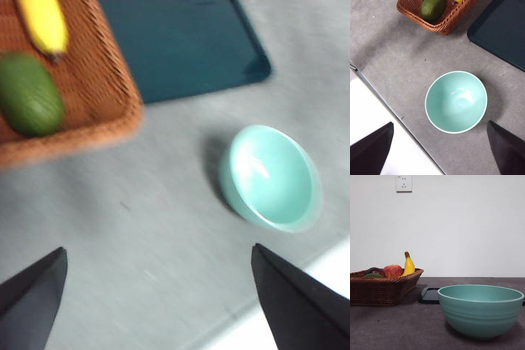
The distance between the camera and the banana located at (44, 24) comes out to 0.322 meters.
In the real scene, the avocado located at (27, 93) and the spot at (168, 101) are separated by 0.188 meters, point to point.
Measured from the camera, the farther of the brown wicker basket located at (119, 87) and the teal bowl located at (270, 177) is the teal bowl.
